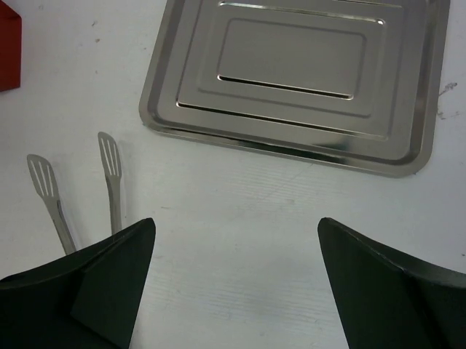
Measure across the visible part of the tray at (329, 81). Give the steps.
Actual size ~ 35.1 cm
Edge pixels: (153, 55), (438, 90)
Apparent size = sqrt((438 - 153)**2 + (90 - 55)**2) = 287 px
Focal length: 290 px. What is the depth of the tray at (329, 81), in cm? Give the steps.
Depth = focal length * actual size / apparent size = 290 * 35.1 / 287 = 35.5 cm
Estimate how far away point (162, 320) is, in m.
0.325
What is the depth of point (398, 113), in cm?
32.9
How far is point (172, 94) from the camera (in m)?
0.362
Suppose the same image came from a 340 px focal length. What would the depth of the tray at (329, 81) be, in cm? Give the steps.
Depth = focal length * actual size / apparent size = 340 * 35.1 / 287 = 41.6 cm
